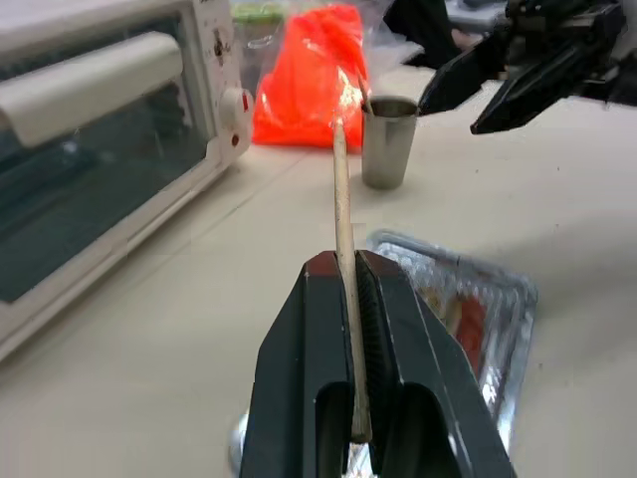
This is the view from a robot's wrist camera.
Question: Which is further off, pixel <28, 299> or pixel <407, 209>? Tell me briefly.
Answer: Looks like pixel <407, 209>.

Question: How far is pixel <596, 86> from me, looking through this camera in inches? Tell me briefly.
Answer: Maybe 8.8 in.

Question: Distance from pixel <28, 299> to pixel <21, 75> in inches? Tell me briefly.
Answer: Somewhere around 5.2 in.

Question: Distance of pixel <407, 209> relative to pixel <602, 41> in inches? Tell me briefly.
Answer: That's roughly 8.5 in.

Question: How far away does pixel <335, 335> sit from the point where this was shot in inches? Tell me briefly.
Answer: About 2.6 in.

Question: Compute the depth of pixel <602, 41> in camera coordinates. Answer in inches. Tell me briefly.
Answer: Somewhere near 8.3 in.

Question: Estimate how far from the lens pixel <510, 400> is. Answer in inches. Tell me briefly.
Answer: It's roughly 9.0 in from the lens.

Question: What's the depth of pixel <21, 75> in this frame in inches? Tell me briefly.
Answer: 8.1 in.

